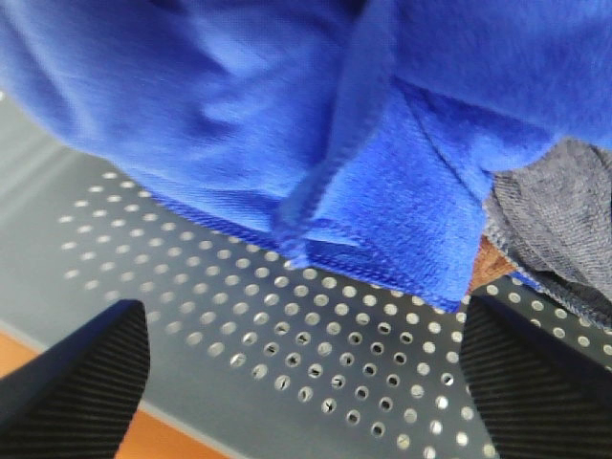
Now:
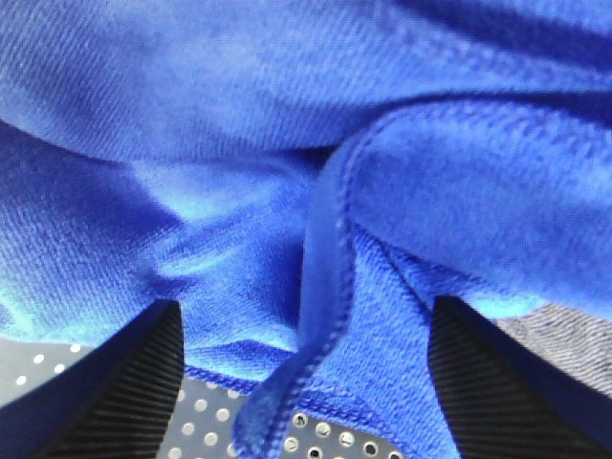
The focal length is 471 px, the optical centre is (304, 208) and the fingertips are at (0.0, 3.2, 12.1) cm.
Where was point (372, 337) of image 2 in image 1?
[386, 183]
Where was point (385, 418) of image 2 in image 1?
[390, 254]
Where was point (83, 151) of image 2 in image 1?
out of view
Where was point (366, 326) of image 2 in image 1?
[382, 174]
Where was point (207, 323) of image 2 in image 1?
[240, 168]
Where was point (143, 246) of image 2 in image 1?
[194, 83]
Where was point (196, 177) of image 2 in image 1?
[246, 22]
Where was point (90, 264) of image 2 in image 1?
[151, 85]
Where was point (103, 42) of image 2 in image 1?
out of view
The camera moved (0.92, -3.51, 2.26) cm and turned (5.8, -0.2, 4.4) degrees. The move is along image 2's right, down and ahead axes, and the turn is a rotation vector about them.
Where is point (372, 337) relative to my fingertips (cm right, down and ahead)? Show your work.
Same point in image 1: (386, 183)
Lens distortion: small
With the camera's turn undone = (386, 183) rotated by (-5.8, 0.2, -4.4) degrees = (387, 224)
Parallax in y = 224 - 337 = -113 px
Pixels from centre = 224 - 208 = 16 px
Depth = (focal length * move down - pixels from centre * move ahead) / parallax = (471 * (-3.51) - 16 * 2.26) / (-113) = (-1653.21 - 36.16) / (-113) = -1689.37 / (-113) = 15.0 cm
Right of the camera = (x - centre x) * depth / focal length = (372 - 304) * 15.0 / 471 = 2.2 cm
Down from the camera = (y - centre y) * depth / focal length = (337 - 208) * 15.0 / 471 = 4.1 cm
From the fingertips = (right, down, depth) - fingertips = (2.2, 4.1, 15.0) - (0.0, 3.2, 12.1) = (2.2, 0.9, 2.9) cm
Between the fingers? no
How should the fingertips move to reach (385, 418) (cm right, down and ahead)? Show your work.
Same point in image 1: (390, 254)
Lens distortion: small
With the camera's turn undone = (390, 254) rotated by (-5.8, 0.2, -4.4) degrees = (398, 296)
Parallax in y = 296 - 418 = -122 px
Pixels from centre = 296 - 208 = 88 px
Depth = (focal length * move down - pixels from centre * move ahead) / parallax = (471 * (-3.51) - 88 * 2.26) / (-122) = (-1653.21 - 198.88) / (-122) = -1852.09 / (-122) = 15.2 cm
Right of the camera = (x - centre x) * depth / focal length = (385 - 304) * 15.2 / 471 = 2.6 cm
Down from the camera = (y - centre y) * depth / focal length = (418 - 208) * 15.2 / 471 = 6.8 cm
From the fingertips = (right, down, depth) - fingertips = (2.6, 6.8, 15.2) - (0.0, 3.2, 12.1) = (2.6, 3.6, 3.1) cm
Between the fingers? no
